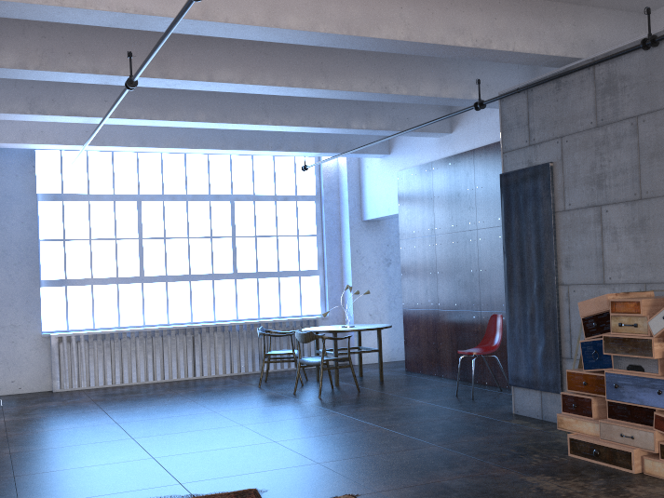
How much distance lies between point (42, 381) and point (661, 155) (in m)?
9.76

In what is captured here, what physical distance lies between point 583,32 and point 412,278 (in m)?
5.68

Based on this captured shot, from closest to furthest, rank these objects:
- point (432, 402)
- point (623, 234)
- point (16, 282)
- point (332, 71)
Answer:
point (623, 234) → point (332, 71) → point (432, 402) → point (16, 282)

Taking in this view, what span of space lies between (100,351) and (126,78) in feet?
19.7

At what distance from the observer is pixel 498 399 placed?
9.44m

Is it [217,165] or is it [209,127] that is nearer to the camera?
[209,127]

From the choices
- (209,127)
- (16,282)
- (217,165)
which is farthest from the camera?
(217,165)

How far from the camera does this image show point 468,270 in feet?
36.5

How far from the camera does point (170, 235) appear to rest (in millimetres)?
13665

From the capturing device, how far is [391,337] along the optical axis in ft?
47.6

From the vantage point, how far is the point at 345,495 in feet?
17.9

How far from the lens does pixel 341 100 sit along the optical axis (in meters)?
10.9

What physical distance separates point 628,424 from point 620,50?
316 centimetres

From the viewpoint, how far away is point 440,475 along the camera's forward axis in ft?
19.7

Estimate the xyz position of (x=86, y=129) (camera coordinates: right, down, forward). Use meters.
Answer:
(-3.35, -1.63, 11.59)

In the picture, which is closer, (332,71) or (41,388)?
(332,71)

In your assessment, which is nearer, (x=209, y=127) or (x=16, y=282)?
(x=209, y=127)

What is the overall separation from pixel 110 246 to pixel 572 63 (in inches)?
327

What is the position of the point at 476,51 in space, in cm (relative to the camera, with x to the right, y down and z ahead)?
(129, -177, 736)

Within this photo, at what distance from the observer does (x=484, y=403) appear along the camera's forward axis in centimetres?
922

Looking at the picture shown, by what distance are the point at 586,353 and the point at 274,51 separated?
14.3 feet

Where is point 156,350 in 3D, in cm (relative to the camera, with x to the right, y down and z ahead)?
(-274, 160, 1314)

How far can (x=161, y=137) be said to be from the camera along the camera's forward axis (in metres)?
12.0
